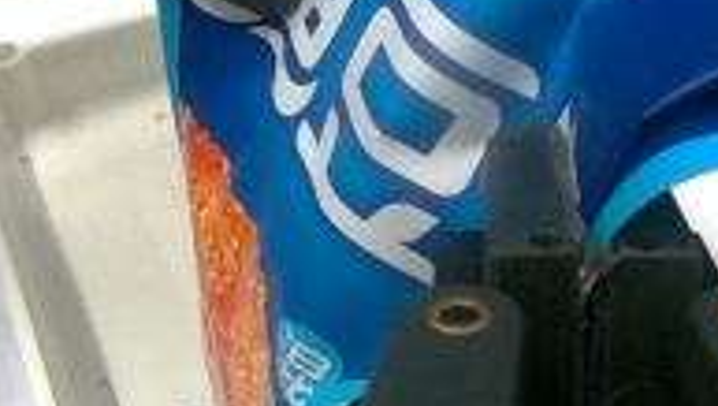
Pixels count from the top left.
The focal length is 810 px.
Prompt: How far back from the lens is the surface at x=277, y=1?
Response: 12.8 cm.

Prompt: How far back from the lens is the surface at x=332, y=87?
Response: 13.4 cm.

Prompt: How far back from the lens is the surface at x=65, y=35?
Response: 35.0 cm.

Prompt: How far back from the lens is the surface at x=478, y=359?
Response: 6.5 cm.

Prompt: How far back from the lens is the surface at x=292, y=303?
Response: 15.5 cm.

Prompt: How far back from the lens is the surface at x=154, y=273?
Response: 31.1 cm.

